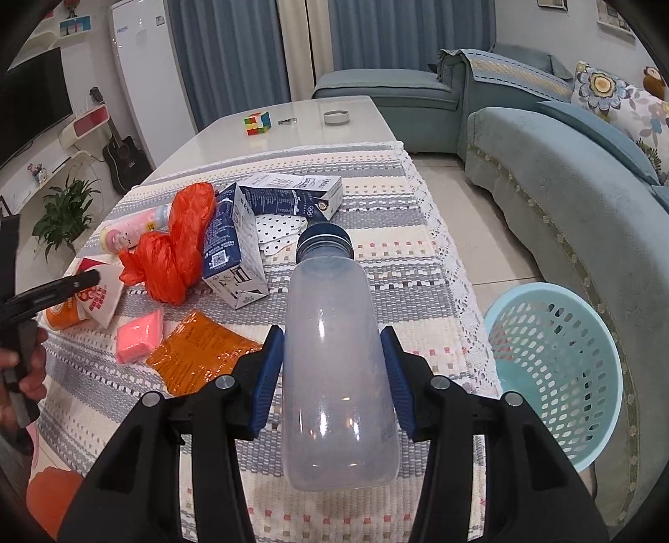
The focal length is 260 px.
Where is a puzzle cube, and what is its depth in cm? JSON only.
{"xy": [256, 123], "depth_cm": 60.5}
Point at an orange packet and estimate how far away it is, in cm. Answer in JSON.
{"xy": [200, 351], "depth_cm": 18.7}
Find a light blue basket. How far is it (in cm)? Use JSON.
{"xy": [547, 327], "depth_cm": 30.3}
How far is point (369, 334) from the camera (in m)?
0.109
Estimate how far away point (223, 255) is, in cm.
19.0
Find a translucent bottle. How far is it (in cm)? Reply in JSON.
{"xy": [340, 440], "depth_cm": 8.2}
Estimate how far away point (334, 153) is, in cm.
45.1
